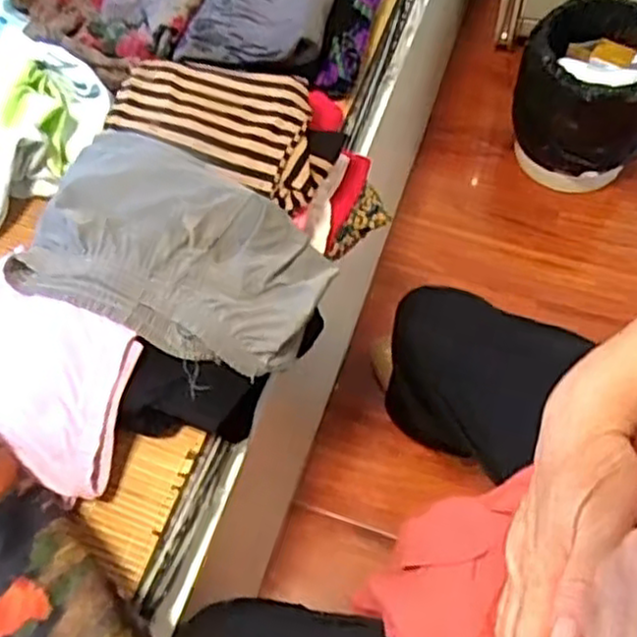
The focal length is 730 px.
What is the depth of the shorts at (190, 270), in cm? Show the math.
Opposite edges: (49, 198), (308, 323)
Actual size ≈ 27.7 cm
Size in pixels = √((308 − 49)² + (323 − 198)²) = 288 px
Distance = focal length × actual size ÷ size in pixels = 730 × 27.7 ÷ 288 = 70.2 cm
